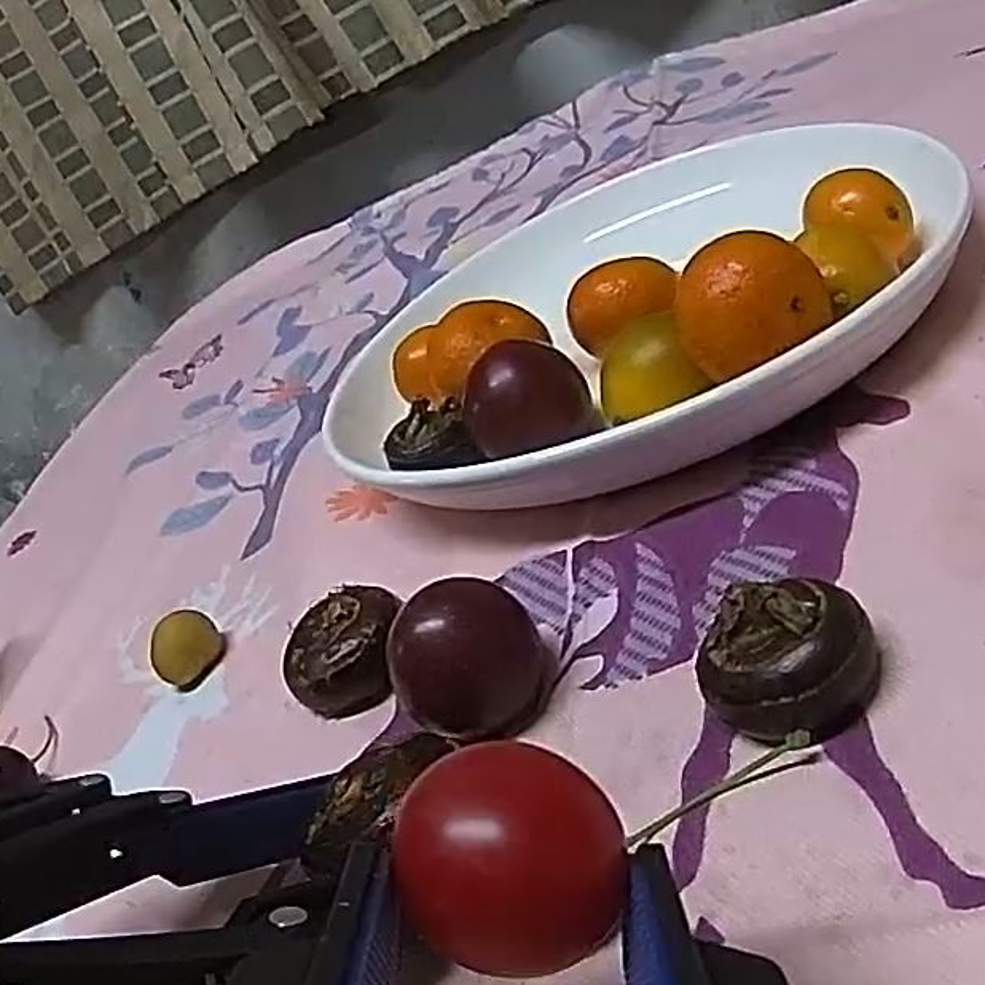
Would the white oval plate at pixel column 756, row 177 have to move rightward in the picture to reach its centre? no
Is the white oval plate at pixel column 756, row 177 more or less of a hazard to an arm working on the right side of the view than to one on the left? more
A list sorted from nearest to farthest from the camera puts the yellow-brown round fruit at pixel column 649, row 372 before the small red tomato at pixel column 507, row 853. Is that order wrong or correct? wrong
